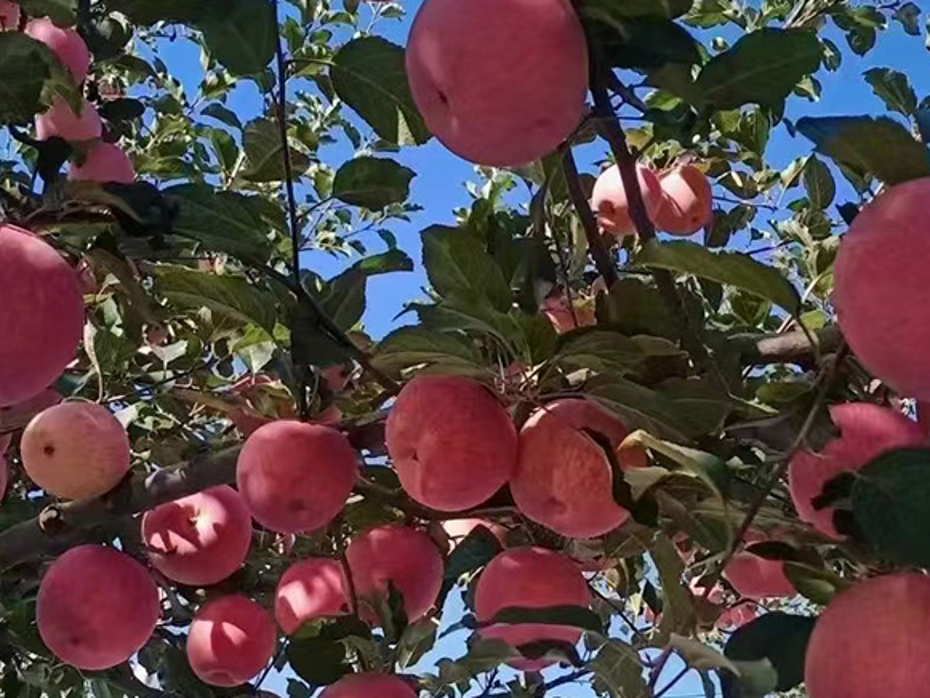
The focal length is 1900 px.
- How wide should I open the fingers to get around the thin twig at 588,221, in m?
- My estimate is 0.008 m.
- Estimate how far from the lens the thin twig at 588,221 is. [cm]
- Its depth is about 86.8 cm.
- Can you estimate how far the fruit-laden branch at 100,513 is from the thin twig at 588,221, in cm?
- ~44.6 cm
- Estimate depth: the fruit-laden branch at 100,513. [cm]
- The depth is 115.8 cm.
